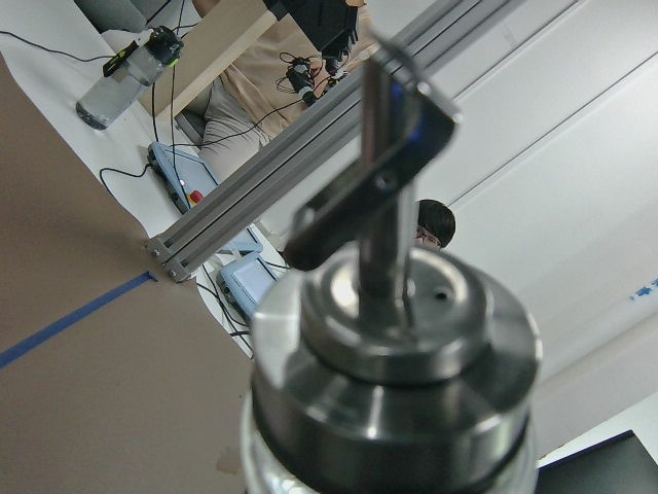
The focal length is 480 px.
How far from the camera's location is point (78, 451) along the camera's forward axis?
0.368m

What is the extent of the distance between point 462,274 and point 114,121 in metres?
1.049

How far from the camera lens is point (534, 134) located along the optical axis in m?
2.414

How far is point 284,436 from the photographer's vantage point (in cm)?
13.9

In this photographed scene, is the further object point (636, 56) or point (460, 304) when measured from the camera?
point (636, 56)

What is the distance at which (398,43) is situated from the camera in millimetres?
520

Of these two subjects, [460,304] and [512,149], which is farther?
[512,149]

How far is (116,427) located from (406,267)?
37.0cm

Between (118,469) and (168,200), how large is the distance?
27.29 inches

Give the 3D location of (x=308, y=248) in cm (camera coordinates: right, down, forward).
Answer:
(-0.6, 0.1, 14.0)

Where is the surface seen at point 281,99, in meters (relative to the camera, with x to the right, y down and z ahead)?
(-0.168, -0.501, 1.630)

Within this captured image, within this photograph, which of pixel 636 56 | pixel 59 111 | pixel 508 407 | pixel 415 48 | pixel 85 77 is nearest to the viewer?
pixel 508 407

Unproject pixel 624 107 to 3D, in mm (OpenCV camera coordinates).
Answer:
(1457, -682, 2346)

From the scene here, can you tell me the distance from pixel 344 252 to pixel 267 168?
425 millimetres

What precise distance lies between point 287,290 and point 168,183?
36.55 inches

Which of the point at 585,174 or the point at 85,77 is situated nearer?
the point at 85,77

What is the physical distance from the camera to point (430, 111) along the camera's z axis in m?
0.122

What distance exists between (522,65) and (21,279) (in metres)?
2.469

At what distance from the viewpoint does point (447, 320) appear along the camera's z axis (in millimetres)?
139

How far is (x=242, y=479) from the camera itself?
1.626ft

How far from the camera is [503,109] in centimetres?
240.6

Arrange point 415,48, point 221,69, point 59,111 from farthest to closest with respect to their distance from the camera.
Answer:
point 221,69 > point 59,111 > point 415,48

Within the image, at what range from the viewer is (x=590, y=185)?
7.979ft
